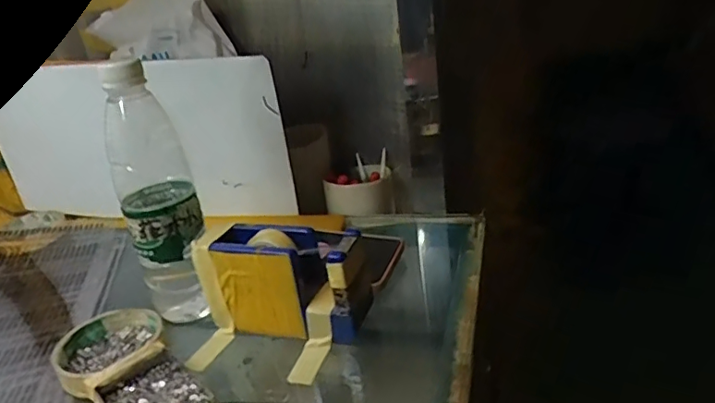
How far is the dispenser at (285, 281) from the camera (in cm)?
44.5
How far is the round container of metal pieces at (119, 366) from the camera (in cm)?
44.1
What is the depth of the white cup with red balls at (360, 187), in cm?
67.4
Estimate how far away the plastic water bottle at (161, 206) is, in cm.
45.9
